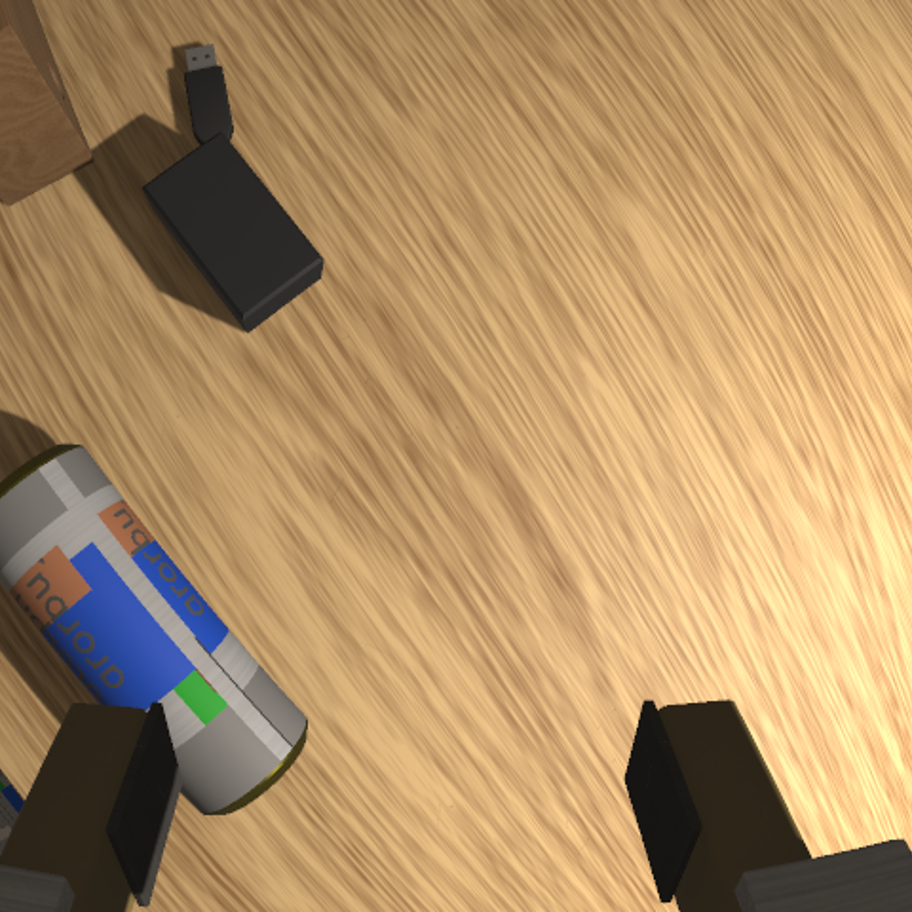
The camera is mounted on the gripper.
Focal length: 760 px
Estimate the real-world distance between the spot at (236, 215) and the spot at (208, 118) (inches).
about 2.2 inches
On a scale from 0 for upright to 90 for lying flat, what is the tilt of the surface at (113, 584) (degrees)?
about 63 deg
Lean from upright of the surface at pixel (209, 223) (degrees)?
about 90 deg
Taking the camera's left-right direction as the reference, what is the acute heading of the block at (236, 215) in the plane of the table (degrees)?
about 52 deg
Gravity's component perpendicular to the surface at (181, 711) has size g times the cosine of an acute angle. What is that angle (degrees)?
about 5 deg
